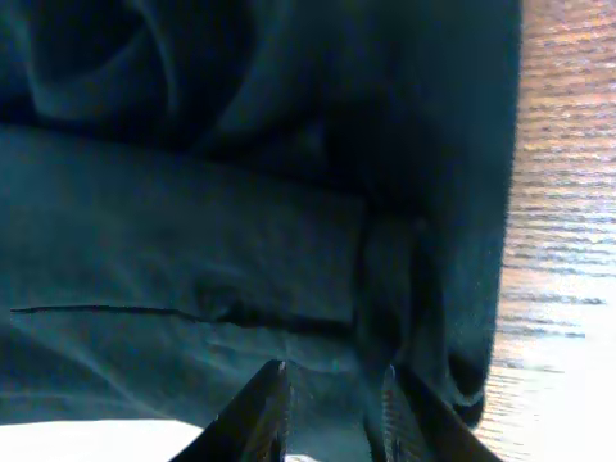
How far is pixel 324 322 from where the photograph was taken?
11.2 centimetres

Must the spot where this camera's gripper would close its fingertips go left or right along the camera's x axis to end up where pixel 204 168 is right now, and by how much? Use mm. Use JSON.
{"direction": "left", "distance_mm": 34}

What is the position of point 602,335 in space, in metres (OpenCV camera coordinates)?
(0.073, 0.026, 0.098)

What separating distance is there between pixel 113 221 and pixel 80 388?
0.228 feet

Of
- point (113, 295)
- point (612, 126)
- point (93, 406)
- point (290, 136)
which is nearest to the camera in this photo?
point (612, 126)

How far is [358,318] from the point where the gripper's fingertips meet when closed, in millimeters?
19

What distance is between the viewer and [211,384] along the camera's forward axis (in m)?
0.138

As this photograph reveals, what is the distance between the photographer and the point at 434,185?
0.331 ft

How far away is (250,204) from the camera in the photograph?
11.2cm

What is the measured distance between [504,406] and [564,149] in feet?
0.238

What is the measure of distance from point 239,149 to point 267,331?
51 mm

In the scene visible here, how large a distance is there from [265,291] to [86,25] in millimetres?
87

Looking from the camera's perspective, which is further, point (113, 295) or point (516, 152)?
point (113, 295)

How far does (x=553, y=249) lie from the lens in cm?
9.8

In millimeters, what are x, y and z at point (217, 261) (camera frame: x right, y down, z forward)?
(-25, 8, 118)

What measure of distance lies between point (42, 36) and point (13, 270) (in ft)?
0.235

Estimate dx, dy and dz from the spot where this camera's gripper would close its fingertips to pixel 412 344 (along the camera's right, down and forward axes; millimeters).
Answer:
(21, -5, 11)

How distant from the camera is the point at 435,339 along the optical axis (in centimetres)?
10.6

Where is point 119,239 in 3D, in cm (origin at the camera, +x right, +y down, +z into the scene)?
(-5.5, 0.2, 12.5)

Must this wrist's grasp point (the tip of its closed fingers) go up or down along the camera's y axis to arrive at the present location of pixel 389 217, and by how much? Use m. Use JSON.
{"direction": "up", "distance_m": 0.038}

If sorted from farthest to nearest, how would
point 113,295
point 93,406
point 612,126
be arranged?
point 93,406 > point 113,295 > point 612,126

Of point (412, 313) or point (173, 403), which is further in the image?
point (173, 403)

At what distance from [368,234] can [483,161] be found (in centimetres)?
3.2

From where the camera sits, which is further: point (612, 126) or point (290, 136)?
point (290, 136)

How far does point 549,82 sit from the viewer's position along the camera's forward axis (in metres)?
0.089

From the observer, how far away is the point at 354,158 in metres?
0.106

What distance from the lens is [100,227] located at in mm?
126
